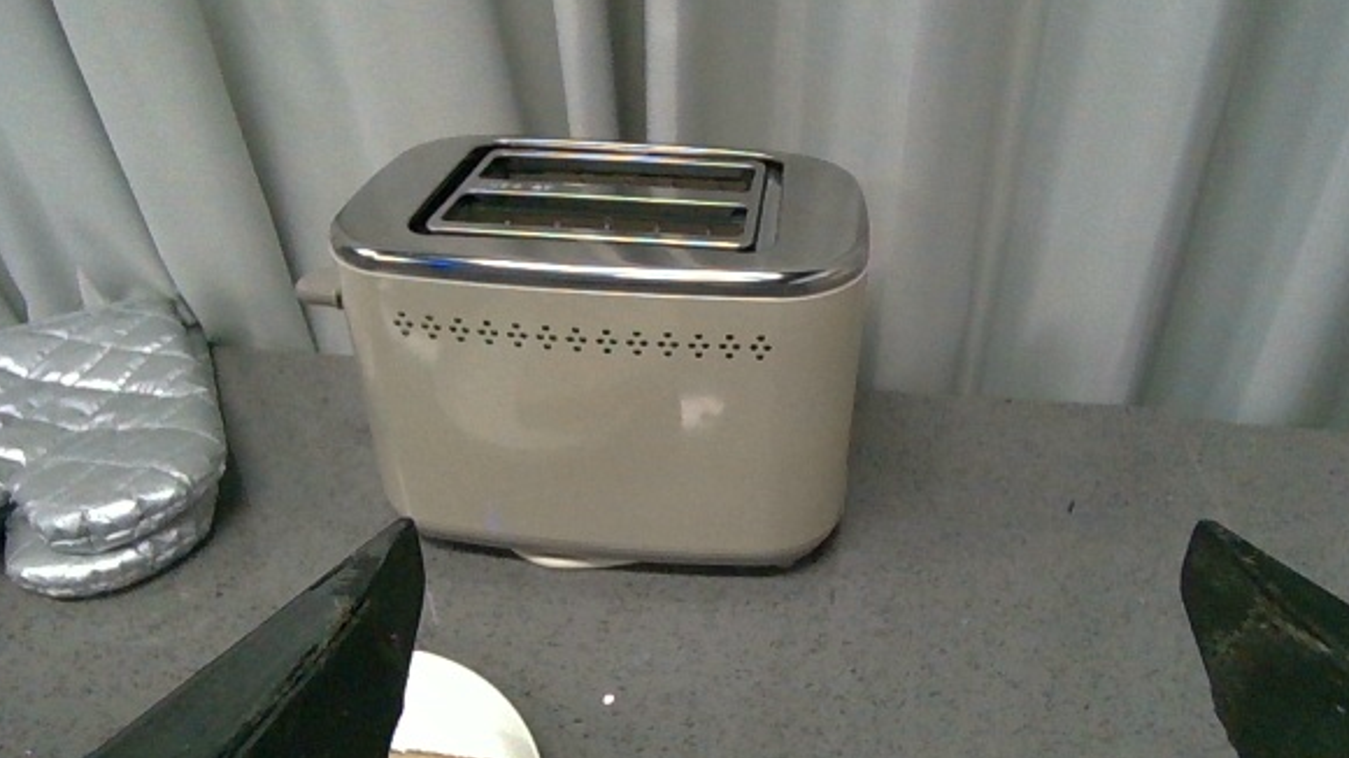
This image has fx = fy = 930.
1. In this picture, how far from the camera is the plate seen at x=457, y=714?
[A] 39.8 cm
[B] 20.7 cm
[A]
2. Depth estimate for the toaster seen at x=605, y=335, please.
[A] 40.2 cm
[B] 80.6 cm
[A]
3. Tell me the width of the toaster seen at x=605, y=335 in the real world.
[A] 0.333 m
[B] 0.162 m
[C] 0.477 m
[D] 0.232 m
[D]
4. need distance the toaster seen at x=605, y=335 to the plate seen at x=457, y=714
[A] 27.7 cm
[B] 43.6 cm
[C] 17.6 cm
[C]
